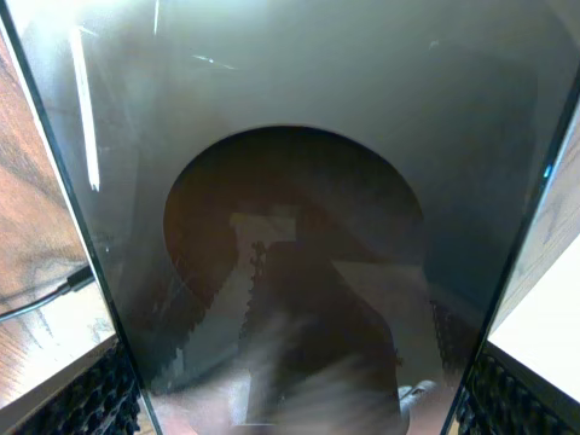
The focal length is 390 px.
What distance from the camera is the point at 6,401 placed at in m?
0.366

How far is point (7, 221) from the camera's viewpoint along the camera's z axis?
22.5cm

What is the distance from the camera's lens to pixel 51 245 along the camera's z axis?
0.814 feet

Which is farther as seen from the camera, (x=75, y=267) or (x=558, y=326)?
(x=558, y=326)

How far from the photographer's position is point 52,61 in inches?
6.40

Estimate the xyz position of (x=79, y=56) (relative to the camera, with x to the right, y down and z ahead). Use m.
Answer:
(-0.084, -0.064, 0.160)

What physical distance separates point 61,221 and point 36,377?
0.202 meters

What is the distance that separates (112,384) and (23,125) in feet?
0.520

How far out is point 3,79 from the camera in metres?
0.170

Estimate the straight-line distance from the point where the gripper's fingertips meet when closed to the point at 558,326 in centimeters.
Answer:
67.8

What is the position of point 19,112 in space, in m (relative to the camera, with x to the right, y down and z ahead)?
(-0.123, -0.048, 0.183)

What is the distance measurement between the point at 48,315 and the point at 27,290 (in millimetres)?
35

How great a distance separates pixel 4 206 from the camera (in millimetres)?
217

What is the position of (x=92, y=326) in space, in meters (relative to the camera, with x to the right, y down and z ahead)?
(-0.159, 0.088, 0.323)

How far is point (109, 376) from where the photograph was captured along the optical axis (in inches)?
3.10

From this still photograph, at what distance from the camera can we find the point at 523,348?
0.705 m

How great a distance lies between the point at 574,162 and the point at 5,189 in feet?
1.513

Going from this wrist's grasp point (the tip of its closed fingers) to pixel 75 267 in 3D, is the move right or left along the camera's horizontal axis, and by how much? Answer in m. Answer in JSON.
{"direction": "left", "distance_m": 0.147}

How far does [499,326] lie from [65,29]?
0.835 meters

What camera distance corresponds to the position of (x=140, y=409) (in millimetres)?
94
